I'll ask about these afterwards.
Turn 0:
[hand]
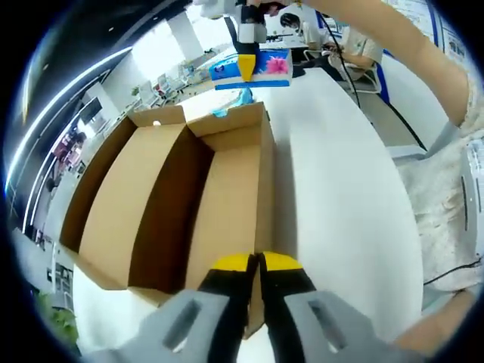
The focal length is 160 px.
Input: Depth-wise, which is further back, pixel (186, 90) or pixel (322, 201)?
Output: Pixel (186, 90).
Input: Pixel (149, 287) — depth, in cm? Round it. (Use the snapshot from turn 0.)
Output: 14 cm.
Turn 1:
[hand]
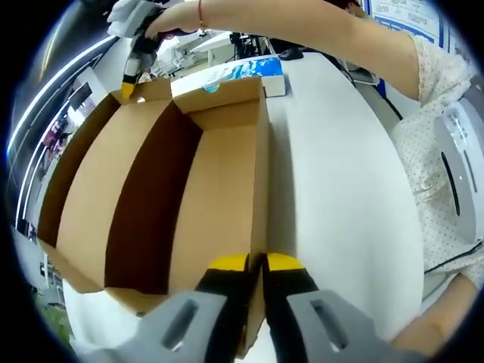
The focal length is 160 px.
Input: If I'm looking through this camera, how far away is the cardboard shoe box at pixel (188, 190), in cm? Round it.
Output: 21 cm.
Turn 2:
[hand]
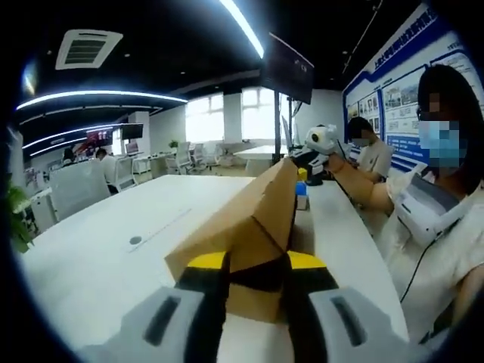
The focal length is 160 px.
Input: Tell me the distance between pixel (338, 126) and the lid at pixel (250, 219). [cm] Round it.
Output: 475 cm.
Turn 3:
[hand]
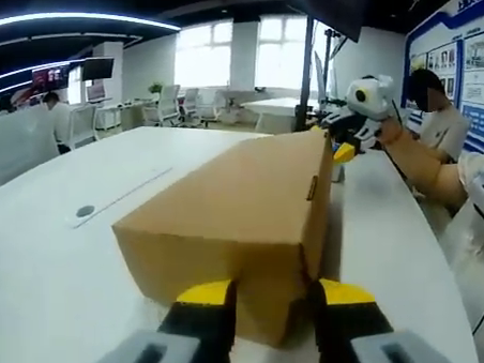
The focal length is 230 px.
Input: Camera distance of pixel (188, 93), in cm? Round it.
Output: 385 cm.
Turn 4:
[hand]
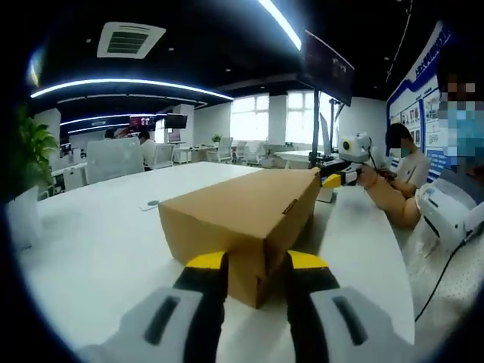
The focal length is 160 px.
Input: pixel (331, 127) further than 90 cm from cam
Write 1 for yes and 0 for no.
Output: 1
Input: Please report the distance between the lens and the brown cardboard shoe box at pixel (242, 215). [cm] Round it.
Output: 13 cm.
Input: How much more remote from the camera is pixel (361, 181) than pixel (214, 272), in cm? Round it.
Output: 27 cm.
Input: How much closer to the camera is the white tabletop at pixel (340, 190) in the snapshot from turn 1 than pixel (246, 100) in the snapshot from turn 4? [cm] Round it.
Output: 476 cm.
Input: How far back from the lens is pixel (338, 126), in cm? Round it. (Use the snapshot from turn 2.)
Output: 384 cm.
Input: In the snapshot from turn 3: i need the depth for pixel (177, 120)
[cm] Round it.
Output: 358 cm.
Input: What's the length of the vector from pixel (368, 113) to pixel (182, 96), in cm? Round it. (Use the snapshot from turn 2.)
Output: 528 cm.
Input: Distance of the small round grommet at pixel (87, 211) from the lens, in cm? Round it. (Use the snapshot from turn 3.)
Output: 34 cm.
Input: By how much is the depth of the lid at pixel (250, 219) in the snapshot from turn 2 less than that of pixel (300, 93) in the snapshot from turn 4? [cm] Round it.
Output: 394 cm.
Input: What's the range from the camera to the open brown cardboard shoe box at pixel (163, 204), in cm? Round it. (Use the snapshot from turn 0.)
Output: 20 cm.
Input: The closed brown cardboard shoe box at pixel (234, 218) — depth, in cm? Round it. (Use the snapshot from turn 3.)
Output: 13 cm.
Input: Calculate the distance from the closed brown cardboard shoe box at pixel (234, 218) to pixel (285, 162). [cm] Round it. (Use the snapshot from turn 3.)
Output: 11 cm.
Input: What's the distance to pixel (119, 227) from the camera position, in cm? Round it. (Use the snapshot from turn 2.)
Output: 36 cm.
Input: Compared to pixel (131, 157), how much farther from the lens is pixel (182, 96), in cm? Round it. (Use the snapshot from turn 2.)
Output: 234 cm.
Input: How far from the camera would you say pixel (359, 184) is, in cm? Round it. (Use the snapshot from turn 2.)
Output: 43 cm.
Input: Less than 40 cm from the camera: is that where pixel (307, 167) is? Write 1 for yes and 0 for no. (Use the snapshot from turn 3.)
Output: 1
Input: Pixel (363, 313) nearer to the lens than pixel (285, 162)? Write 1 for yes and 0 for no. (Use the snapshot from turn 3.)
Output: 1
